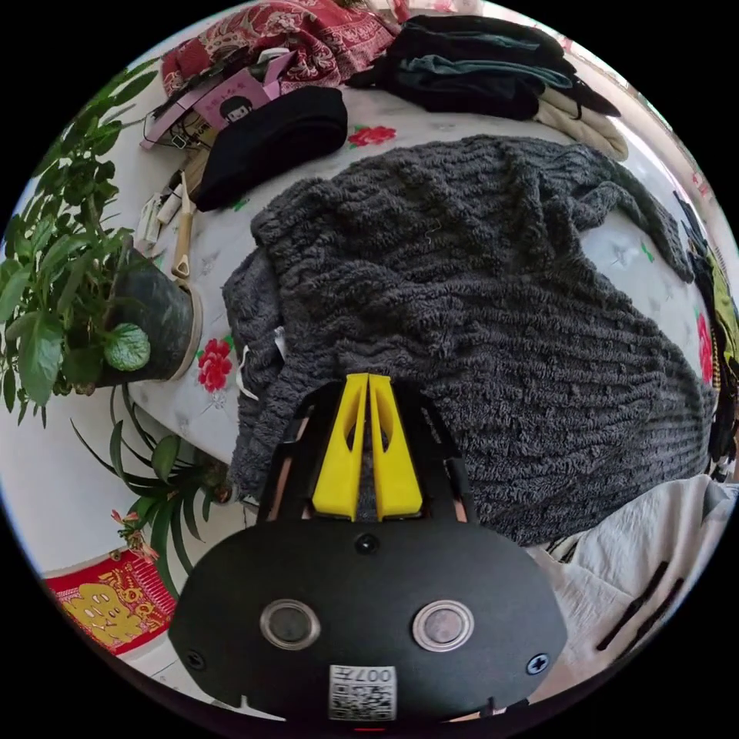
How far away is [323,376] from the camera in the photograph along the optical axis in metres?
0.188

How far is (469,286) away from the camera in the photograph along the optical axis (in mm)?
157

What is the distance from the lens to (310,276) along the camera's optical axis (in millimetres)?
169

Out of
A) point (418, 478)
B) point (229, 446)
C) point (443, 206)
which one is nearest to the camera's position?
point (418, 478)

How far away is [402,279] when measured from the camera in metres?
0.168

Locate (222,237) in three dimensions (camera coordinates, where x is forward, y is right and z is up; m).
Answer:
(0.245, -0.235, 0.217)

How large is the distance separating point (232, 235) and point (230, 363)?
19.8 cm

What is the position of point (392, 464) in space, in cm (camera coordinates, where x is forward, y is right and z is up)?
(7.3, 0.7, -3.1)

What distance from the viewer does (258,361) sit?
18.2 cm

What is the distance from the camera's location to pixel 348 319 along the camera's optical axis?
0.181 metres

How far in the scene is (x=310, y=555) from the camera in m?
0.043

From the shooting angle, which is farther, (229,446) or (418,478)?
(229,446)

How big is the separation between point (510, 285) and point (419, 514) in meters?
0.186

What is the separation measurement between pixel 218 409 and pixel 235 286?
15.4 centimetres

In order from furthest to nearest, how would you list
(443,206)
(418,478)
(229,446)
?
(229,446) > (443,206) > (418,478)

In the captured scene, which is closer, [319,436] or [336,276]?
[319,436]

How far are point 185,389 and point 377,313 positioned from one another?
11.68 inches

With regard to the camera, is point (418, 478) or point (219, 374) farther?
point (219, 374)

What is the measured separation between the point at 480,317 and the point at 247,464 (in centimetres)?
24.2

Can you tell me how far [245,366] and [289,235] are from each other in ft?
0.419

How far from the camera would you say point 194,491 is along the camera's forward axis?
46.5cm

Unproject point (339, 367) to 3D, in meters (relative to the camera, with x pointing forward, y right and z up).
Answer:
(0.186, -0.029, 0.008)

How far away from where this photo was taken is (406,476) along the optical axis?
6.9 cm
